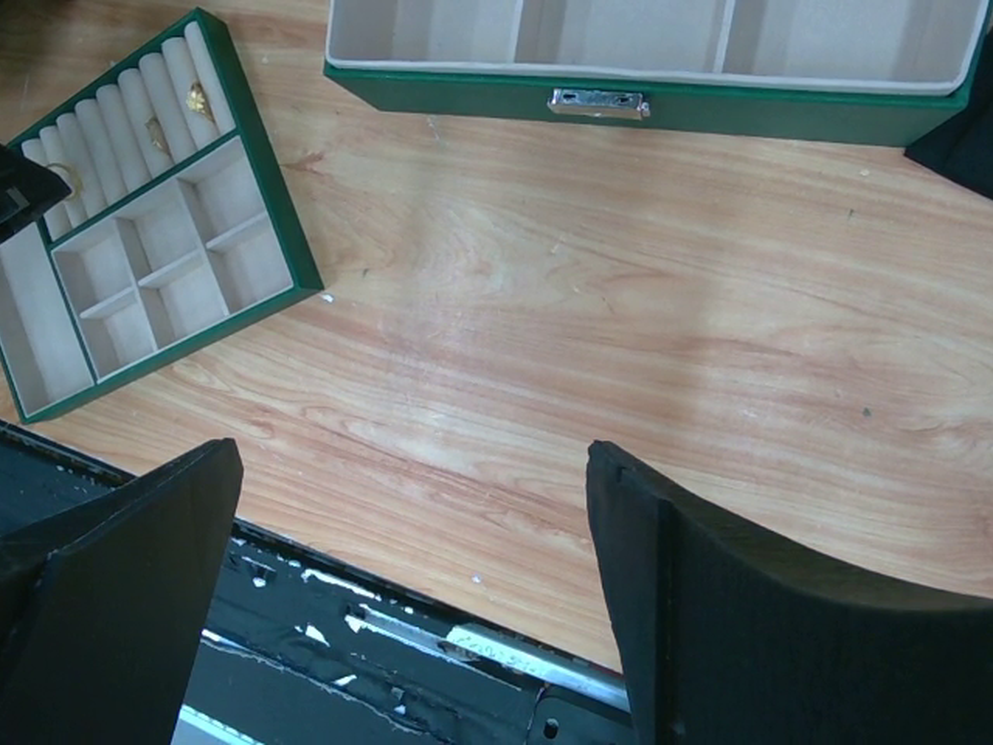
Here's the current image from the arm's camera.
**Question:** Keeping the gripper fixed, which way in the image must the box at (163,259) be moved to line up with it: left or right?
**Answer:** right

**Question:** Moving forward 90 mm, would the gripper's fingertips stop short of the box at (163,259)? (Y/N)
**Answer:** Y.

